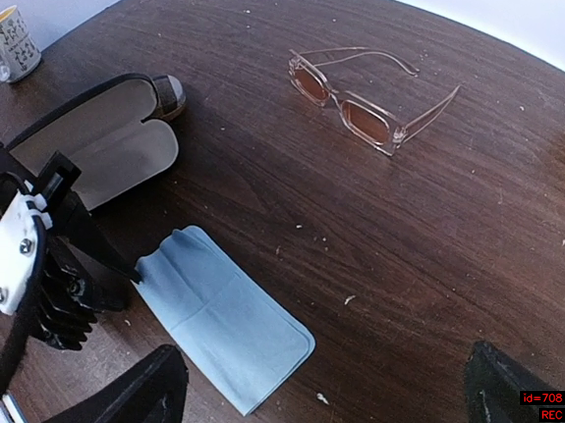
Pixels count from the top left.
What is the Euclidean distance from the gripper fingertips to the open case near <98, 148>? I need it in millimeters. 280
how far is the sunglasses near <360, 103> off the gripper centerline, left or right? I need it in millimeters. right by 32
